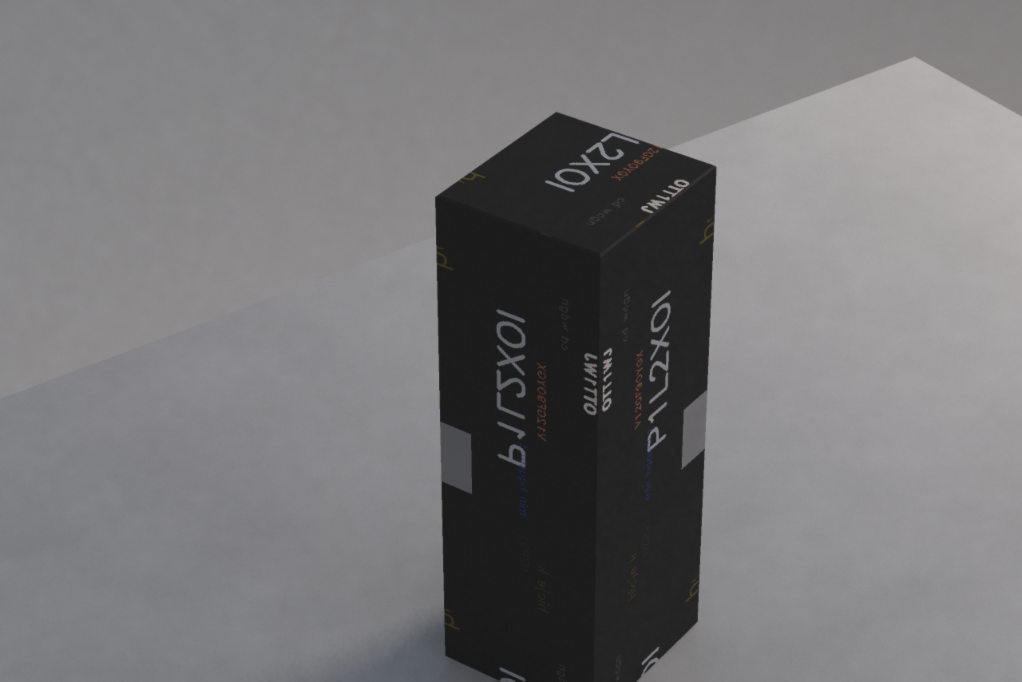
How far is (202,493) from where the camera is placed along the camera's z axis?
1.174 m

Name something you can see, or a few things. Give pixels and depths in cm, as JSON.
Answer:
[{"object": "box", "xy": [573, 402], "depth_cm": 97.9}]

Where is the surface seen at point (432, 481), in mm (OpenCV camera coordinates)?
(-33, 59, 1180)

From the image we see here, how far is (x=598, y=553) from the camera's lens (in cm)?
101.0

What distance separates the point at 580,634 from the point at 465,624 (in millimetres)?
56

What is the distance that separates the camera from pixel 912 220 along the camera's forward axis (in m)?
1.354

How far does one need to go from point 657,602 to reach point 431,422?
186 mm

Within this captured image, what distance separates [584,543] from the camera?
1009 mm

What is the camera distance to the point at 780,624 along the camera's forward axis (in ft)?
3.615

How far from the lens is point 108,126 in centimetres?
286.8

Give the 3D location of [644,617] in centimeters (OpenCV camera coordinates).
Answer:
(5.0, 10.4, 106.0)

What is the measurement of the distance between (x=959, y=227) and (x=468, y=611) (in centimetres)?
39.7

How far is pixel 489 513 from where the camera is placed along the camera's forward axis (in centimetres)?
103.2

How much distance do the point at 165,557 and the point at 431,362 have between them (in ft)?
0.570

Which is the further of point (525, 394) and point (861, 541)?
point (861, 541)

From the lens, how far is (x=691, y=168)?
0.986m

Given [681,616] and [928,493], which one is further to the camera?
[928,493]

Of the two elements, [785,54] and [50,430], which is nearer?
[50,430]
